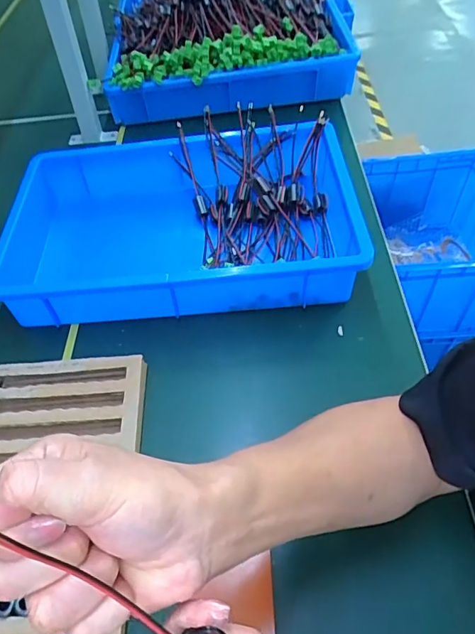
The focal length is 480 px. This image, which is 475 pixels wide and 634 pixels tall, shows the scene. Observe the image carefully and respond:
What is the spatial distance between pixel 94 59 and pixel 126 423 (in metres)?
0.674

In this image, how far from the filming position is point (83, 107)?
77.4 cm

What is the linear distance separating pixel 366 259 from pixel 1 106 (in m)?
0.930

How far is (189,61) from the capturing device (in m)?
0.746

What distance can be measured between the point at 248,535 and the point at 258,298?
0.334 metres

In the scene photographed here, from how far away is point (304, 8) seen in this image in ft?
2.755

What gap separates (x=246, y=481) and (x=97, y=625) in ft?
0.321

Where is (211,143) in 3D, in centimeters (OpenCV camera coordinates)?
(-3.7, -23.3, 66.5)

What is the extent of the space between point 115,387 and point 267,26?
60.8 centimetres

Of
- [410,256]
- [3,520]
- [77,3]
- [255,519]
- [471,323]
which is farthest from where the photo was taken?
[410,256]

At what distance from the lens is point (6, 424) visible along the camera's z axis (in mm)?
464

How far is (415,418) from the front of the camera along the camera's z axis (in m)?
0.359

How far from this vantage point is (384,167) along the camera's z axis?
1.209 metres

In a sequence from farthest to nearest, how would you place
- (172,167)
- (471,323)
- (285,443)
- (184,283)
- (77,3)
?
(471,323) → (77,3) → (172,167) → (184,283) → (285,443)

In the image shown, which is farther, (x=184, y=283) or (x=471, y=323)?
(x=471, y=323)

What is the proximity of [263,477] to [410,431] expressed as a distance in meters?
0.139

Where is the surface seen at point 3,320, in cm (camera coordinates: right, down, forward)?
(-30.5, 0.4, 59.9)

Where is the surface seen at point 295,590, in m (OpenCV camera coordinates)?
(0.047, 0.227, 0.391)

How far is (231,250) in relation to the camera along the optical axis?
62.0 centimetres

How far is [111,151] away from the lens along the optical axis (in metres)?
0.678

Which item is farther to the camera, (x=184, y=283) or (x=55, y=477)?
(x=184, y=283)

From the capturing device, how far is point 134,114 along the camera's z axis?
0.807 m

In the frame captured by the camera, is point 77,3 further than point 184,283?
Yes
